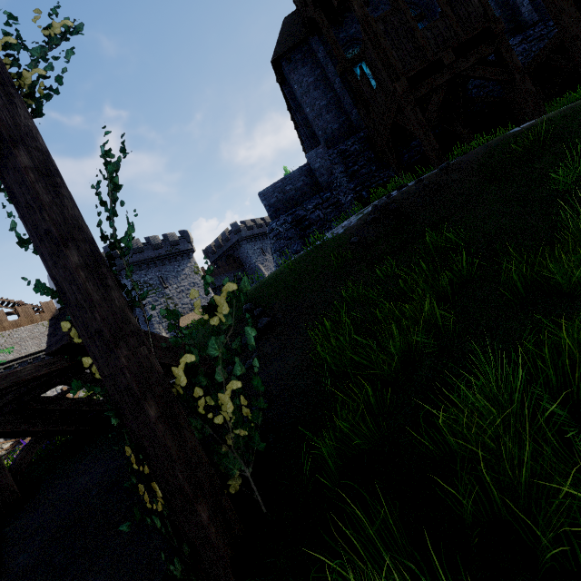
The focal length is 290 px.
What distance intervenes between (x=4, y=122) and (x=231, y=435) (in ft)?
10.4

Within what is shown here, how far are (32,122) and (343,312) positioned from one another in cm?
431

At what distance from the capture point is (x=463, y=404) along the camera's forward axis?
7.70ft

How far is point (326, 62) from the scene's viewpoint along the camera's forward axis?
15805 millimetres

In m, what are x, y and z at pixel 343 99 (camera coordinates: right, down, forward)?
(2.89, -10.39, 15.80)

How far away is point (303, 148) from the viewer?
90.0 ft

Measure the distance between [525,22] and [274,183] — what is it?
14322 mm

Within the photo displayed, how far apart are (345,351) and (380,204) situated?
4.45 m

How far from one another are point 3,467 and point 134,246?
3541 cm

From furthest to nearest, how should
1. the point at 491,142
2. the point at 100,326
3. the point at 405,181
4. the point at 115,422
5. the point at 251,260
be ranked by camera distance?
1. the point at 251,260
2. the point at 405,181
3. the point at 491,142
4. the point at 115,422
5. the point at 100,326

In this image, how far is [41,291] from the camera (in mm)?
2654

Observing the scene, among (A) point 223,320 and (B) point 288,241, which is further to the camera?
(B) point 288,241

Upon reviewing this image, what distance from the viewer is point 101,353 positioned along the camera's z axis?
224 centimetres

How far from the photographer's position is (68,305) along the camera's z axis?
2.26m

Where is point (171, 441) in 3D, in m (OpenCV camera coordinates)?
(-0.93, 1.17, 2.26)

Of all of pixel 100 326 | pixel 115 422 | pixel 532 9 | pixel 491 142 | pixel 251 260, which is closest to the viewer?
pixel 100 326

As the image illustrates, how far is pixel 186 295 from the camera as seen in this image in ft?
129

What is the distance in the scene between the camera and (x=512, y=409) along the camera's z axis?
2.21m

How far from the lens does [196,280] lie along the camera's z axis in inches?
1615

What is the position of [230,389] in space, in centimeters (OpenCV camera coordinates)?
(-55, 91, 266)

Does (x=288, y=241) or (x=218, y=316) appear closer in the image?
(x=218, y=316)

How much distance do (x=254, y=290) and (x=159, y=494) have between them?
18.6ft

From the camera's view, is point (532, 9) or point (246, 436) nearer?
point (246, 436)
